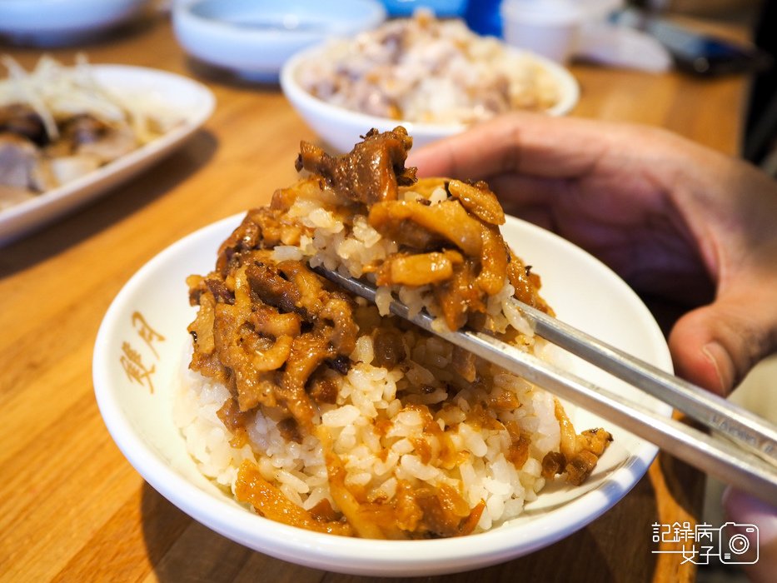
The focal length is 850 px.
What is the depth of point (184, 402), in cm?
19.5
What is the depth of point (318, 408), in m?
0.180
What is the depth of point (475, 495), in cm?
18.0
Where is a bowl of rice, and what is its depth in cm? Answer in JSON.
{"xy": [368, 381], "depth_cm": 18.2}
